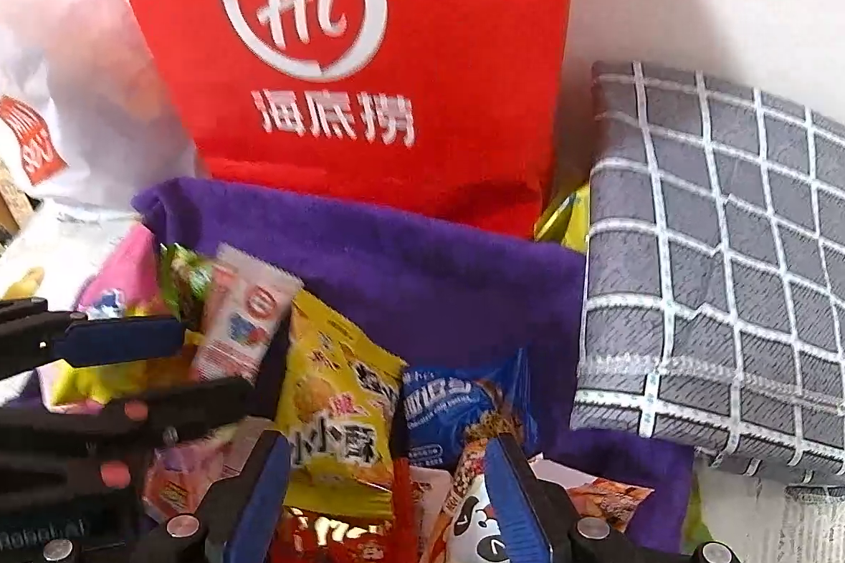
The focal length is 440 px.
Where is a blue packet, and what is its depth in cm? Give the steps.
Position in the image: (450, 405)
Endpoints: (407, 423), (529, 401)
Span in pixels = √((529 - 407)² + (423 - 401)²) = 124 px
Real span ≈ 5.6 cm
Depth = focal length × real span / span in pixels = 440 × 5.6 / 124 = 19.9 cm
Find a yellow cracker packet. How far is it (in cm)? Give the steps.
Position in the image: (342, 382)
Endpoints: (280, 401), (393, 411)
Span in pixels = √((393 - 280)² + (411 - 401)²) = 113 px
Real span ≈ 4.6 cm
Depth = focal length × real span / span in pixels = 440 × 4.6 / 113 = 17.9 cm
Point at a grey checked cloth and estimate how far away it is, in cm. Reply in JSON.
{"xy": [765, 321], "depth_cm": 15.0}
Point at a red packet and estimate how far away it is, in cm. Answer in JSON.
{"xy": [355, 17], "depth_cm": 15.3}
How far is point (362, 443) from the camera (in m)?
0.15
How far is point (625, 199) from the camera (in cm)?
18.4
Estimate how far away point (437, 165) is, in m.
0.21
